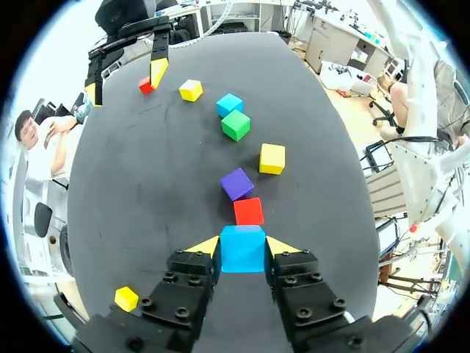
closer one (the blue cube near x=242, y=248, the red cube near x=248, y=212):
The blue cube.
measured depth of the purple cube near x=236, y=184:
18.0 centimetres.
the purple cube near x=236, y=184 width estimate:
3.2 centimetres.
